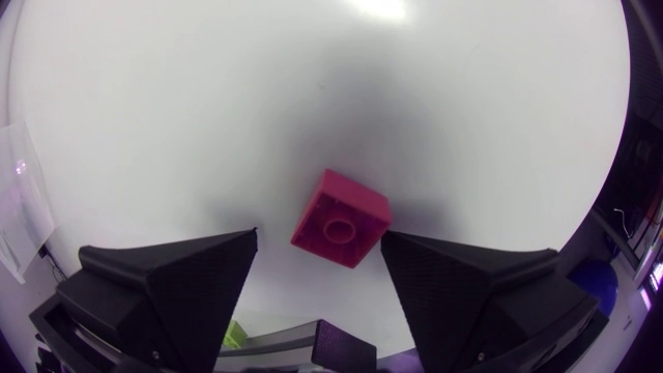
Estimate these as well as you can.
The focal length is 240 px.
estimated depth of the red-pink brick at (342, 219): 99 millimeters
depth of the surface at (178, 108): 102 millimeters
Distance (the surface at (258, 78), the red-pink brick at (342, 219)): 70 millimeters
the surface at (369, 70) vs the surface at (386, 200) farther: the surface at (386, 200)
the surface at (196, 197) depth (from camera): 125 millimeters
